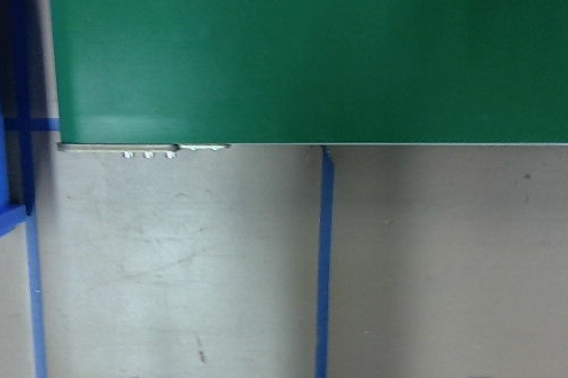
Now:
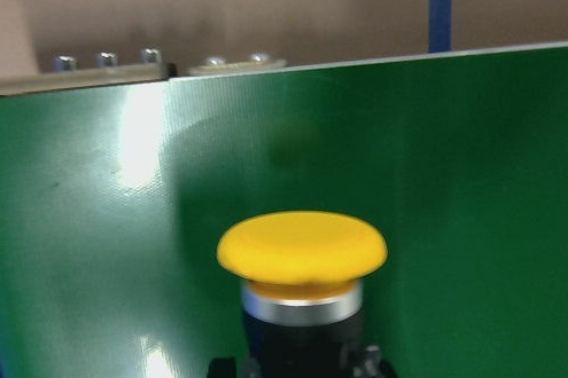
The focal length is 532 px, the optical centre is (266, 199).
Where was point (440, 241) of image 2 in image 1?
[315, 7]
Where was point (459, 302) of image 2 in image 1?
[325, 47]
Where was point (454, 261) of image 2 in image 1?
[323, 20]
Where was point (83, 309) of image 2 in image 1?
[108, 30]
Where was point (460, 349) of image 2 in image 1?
[325, 78]
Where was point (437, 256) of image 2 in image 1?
[313, 16]
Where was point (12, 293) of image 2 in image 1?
[69, 15]
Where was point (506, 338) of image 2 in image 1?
[352, 73]
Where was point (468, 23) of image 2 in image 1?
out of view
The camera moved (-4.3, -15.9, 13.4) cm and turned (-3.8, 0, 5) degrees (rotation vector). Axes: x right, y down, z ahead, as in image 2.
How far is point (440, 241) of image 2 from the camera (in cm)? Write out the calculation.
Same point in image 1: (315, 7)
Lens distortion: small
Without the rotation = (315, 7) rotated by (3.8, 0, -5) degrees = (297, -38)
Shift in y = -38 - 241 = -279 px
Pixels from centre = -38 - 199 = -237 px
Depth = (focal length × move down - pixels from centre × move ahead) / shift = (532 × (-15.9) - (-237) × 13.4) / (-279) = (-8458.8 - (-3175.8)) / (-279) = -5283 / (-279) = 18.9 cm
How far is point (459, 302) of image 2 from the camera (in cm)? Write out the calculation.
Same point in image 1: (325, 47)
Lens distortion: small
Without the rotation = (325, 47) rotated by (3.8, 0, -5) degrees = (311, 3)
Shift in y = 3 - 302 = -299 px
Pixels from centre = 3 - 199 = -196 px
Depth = (focal length × move down - pixels from centre × move ahead) / shift = (532 × (-15.9) - (-196) × 13.4) / (-299) = (-8458.8 - (-2626.4)) / (-299) = -5832.4 / (-299) = 19.5 cm
